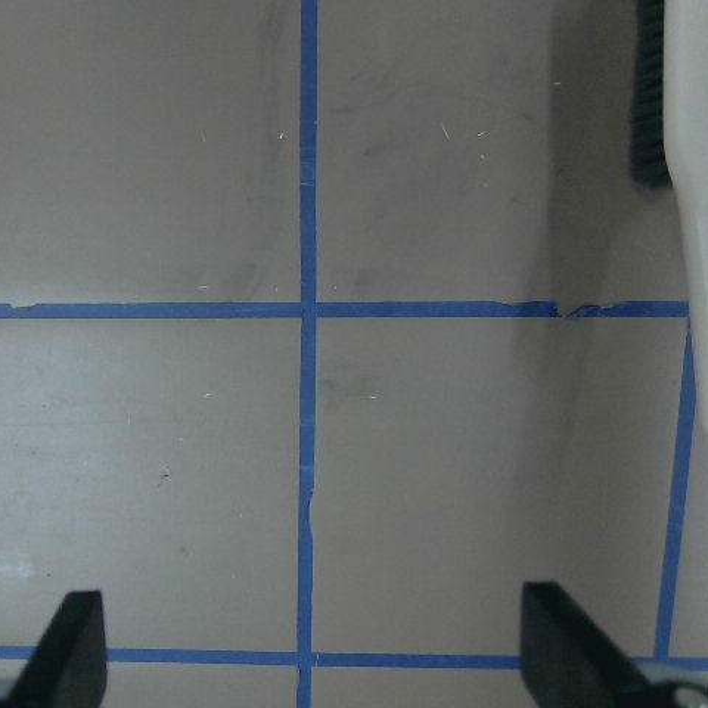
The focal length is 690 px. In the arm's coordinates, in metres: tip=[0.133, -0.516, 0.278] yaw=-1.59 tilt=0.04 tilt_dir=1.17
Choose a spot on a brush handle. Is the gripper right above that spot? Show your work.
Brush handle: at (693, 22)
Where the gripper would land: (295, 407)
Gap right in the picture ≈ 0.204 m
Gap up in the picture ≈ 0.206 m
Picture right, in the arm's axes = (cos(yaw), sin(yaw)) = (cos(-1.59), sin(-1.59)) = (-0.019, -1.000)
Picture up, in the arm's axes = (-sin(yaw), cos(yaw)) = (1.000, -0.019)
Move = gap right * picture right + gap up * picture up = 0.204 * (-0.019, -1.000) + 0.206 * (1.000, -0.019) = (0.202, -0.208) m
New position = tip + move = (0.133, -0.516) + (0.202, -0.208) = (0.335, -0.724) m
Distance to move = sqrt(0.202^2 + (-0.208)^2) = 0.290 m
Lined up (within 0.02 m)? 0.290 >= 0.02, so no
